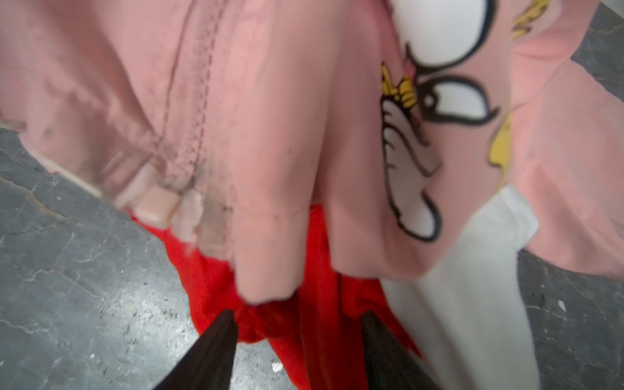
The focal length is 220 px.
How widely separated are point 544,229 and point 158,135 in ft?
0.81

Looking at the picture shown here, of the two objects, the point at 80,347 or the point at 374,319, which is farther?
the point at 80,347

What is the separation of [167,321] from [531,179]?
0.27m

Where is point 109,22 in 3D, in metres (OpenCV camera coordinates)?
(-0.052, -0.045, 0.060)

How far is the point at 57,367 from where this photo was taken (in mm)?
141

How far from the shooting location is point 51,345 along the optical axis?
0.14 m

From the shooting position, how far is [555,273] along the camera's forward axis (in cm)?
19.3

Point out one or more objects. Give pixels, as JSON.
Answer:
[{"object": "red cloth", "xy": [209, 270]}]

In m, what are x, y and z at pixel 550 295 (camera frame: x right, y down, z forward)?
(0.218, 0.081, 0.189)

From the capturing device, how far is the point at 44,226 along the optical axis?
15.4 cm

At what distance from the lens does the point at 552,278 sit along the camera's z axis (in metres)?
0.19

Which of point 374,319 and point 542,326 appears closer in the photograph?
point 374,319

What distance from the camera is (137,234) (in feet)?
0.53

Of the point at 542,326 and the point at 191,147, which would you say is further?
the point at 542,326

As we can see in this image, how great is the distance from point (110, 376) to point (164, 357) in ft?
0.11

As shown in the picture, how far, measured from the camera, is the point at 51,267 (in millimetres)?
150

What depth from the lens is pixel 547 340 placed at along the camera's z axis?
0.18 metres

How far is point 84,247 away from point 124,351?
0.242 ft
